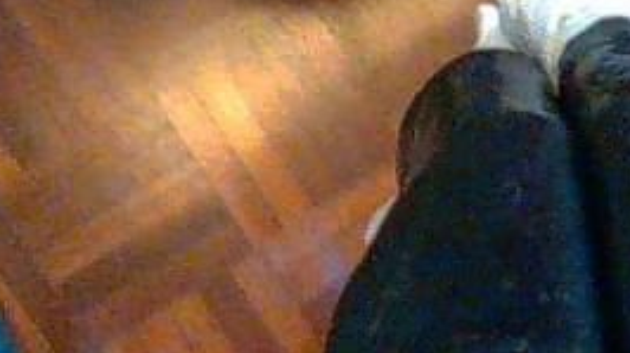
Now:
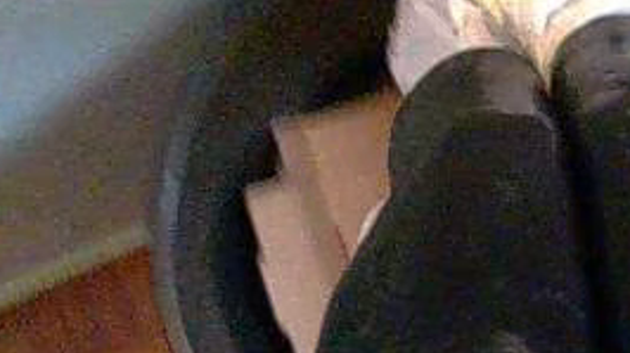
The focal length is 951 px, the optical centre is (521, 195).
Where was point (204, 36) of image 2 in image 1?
out of view
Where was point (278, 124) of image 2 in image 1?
out of view
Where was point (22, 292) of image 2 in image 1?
out of view
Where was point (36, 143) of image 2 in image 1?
out of view
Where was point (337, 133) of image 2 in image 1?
out of view
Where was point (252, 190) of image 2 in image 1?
out of view
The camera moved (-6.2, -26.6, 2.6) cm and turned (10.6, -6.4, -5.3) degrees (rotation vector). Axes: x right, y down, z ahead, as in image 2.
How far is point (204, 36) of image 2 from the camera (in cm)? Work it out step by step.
Same point in image 1: out of view, so can't triangulate
Depth by eye ≈ 43.0 cm
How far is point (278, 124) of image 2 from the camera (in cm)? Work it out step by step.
Same point in image 1: out of view, so can't triangulate
Depth by eye ≈ 45.9 cm
